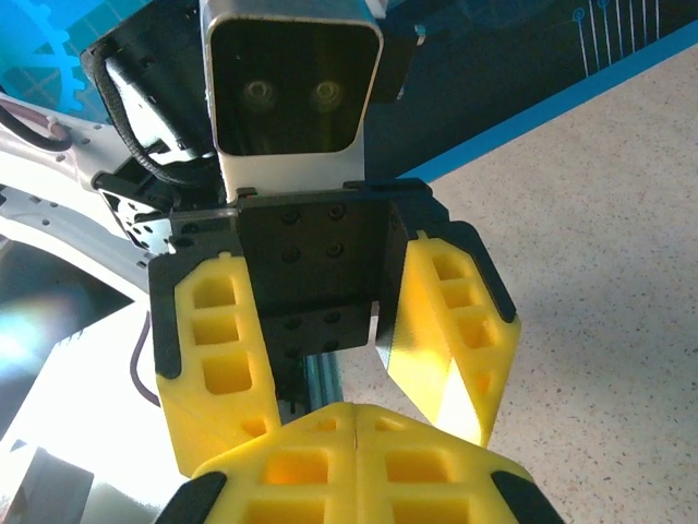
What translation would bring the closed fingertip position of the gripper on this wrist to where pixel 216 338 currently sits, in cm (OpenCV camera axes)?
(-3.6, -1.6, 1.6)

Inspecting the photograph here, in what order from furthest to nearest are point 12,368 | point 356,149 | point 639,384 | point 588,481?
point 12,368, point 639,384, point 588,481, point 356,149

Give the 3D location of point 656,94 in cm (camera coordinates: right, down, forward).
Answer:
(40.0, -22.5, 55.2)

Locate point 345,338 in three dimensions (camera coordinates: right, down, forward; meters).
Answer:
(-0.002, 0.030, 0.175)

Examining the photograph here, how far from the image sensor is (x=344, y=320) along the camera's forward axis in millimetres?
169

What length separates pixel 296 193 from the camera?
0.485 feet

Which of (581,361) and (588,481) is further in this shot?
(581,361)

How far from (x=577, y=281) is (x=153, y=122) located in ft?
1.30

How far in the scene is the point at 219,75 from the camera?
4.25 inches

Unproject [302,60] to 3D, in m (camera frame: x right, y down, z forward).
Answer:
(-0.012, -0.053, 0.109)

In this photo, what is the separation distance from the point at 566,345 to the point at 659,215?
6.92 inches

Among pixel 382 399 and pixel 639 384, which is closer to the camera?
pixel 639 384

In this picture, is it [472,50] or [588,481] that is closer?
[588,481]

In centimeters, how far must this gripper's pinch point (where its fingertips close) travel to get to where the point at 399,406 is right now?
34.1

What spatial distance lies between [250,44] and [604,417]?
0.36 m

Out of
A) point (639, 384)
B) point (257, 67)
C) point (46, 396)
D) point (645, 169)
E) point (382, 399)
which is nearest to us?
point (257, 67)

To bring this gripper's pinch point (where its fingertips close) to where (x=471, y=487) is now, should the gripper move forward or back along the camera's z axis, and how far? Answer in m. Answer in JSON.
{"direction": "back", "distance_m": 0.035}

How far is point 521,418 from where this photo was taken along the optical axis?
35.4 cm

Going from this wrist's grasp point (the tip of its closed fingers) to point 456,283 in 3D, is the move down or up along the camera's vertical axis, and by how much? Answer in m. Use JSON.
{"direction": "up", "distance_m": 0.030}

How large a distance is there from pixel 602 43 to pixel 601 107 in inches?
5.54

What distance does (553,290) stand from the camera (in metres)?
0.42

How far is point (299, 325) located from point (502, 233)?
406 mm

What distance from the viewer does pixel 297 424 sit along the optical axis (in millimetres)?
79

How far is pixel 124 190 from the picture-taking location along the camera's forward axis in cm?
25.4

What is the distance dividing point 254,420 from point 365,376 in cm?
37.7

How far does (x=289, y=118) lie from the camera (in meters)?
0.12

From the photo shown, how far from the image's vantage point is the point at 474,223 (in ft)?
1.79
